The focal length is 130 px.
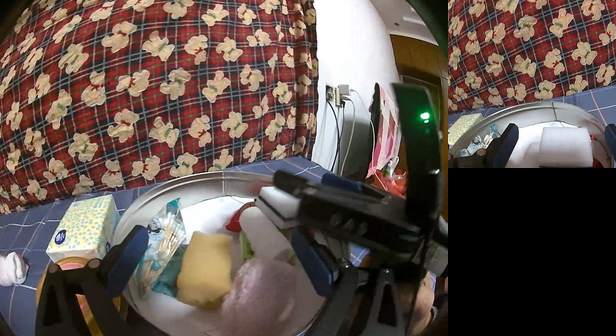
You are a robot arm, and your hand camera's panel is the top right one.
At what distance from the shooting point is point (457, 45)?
0.40 meters

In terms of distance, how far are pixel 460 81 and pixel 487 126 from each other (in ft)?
0.93

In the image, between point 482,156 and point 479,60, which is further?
point 479,60

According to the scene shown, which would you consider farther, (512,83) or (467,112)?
(467,112)

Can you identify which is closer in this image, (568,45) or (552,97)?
(568,45)

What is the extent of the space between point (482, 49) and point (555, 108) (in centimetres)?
30.1

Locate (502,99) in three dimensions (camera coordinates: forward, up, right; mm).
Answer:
(471, -54, -107)

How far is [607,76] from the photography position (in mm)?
370

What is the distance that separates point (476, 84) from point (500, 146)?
414 mm

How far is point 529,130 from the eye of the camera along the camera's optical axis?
0.921 ft

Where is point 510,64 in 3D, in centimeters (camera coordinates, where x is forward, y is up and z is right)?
(41.2, 6.0, -6.8)

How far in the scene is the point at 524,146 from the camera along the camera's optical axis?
9.57 inches

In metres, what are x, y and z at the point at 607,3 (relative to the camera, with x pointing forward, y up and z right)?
(0.282, 0.240, 0.203)

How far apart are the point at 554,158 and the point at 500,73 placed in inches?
13.84

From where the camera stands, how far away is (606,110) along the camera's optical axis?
27.8cm

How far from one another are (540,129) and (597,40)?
29.0cm

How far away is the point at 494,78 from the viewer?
0.44 metres

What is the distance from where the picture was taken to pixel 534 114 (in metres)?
0.28

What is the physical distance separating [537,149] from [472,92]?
15.58 inches

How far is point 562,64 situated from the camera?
390 millimetres

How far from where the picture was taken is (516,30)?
367 mm

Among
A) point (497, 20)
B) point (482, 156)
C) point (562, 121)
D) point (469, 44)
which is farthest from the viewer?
point (469, 44)

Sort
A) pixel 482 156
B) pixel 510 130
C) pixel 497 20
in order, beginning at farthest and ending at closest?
pixel 497 20 → pixel 510 130 → pixel 482 156
